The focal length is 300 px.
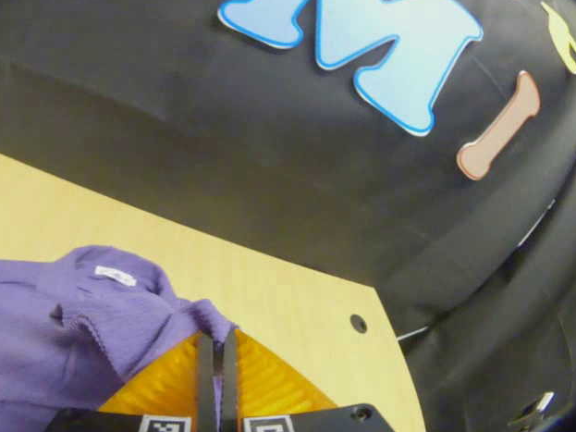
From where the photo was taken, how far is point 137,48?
332 millimetres

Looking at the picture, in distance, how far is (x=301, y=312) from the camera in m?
0.568

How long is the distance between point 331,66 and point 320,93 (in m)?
0.054

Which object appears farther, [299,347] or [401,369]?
[401,369]

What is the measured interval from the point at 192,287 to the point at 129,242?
0.136m

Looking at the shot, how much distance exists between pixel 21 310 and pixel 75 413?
29.6cm

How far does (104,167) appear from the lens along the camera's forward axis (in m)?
0.438

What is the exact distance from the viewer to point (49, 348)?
0.206 metres

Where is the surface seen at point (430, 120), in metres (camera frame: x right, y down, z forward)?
(0.267, -0.186, 0.466)

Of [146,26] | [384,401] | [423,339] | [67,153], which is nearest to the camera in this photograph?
[146,26]

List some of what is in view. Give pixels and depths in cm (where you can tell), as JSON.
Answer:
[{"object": "purple sleeve", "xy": [208, 316]}, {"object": "black cloth wall", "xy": [181, 103], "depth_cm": 39.8}]

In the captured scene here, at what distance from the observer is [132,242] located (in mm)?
440

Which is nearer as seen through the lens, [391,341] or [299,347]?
[299,347]

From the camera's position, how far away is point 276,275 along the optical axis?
24.06 inches

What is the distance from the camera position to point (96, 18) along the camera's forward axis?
10.95 inches

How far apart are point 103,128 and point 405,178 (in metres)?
0.555

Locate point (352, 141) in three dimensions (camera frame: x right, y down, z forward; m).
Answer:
(0.114, -0.140, 0.479)

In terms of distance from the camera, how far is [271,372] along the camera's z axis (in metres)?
0.103
